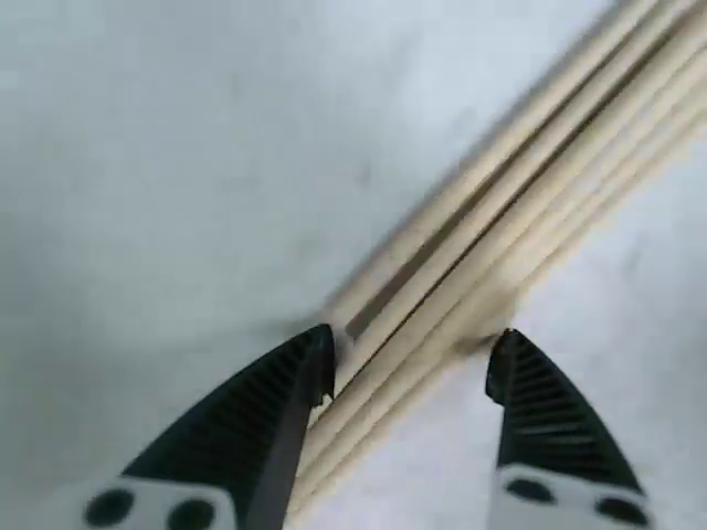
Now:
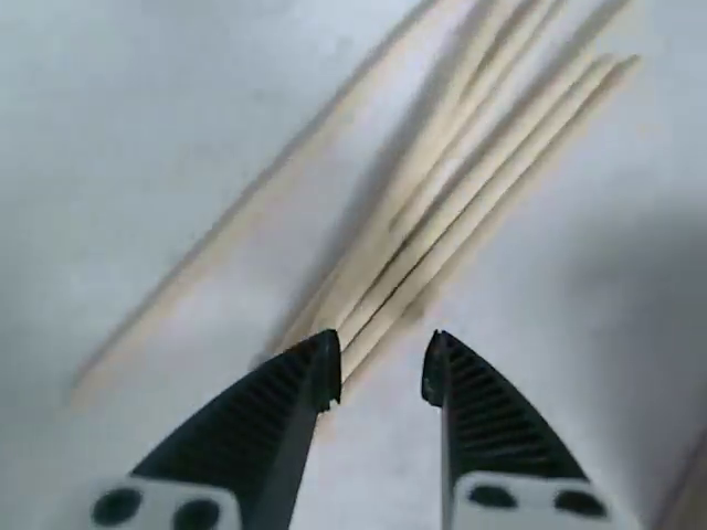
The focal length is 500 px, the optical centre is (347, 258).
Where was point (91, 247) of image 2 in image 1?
[136, 348]
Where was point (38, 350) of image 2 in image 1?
[97, 456]
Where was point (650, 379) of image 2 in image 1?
out of view
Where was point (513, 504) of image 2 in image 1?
on the gripper
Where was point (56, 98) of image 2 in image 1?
[75, 188]
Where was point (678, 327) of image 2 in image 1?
out of view
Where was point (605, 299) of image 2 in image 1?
out of view
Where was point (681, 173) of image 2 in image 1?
out of view
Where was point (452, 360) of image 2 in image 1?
on the gripper
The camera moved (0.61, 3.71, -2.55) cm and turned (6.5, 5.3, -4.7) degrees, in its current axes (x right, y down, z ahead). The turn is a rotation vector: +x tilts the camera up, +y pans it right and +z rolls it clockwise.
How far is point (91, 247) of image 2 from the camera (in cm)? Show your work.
Same point in image 1: (136, 348)
Lens distortion: small
Without the rotation = (136, 348) rotated by (-6.5, -5.3, 4.7) degrees = (63, 393)
Parallax in y = 393 - 247 = 146 px
Pixels from centre = 393 - 258 = 135 px
Depth = (focal length · move down - pixels from centre · move ahead) / parallax = (500 · 3.71 - 135 · (-2.55)) / 146 = (1855 - (-344.25)) / 146 = 2199.25 / 146 = 15.1 cm
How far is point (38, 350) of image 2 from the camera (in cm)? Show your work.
Same point in image 1: (97, 456)
Lens distortion: small
Without the rotation = (97, 456) rotated by (-6.5, -5.3, 4.7) degrees = (1, 513)
Parallax in y = 513 - 350 = 163 px
Pixels from centre = 513 - 258 = 255 px
Depth = (focal length · move down - pixels from centre · move ahead) / parallax = (500 · 3.71 - 255 · (-2.55)) / 163 = (1855 - (-650.25)) / 163 = 2505.25 / 163 = 15.4 cm
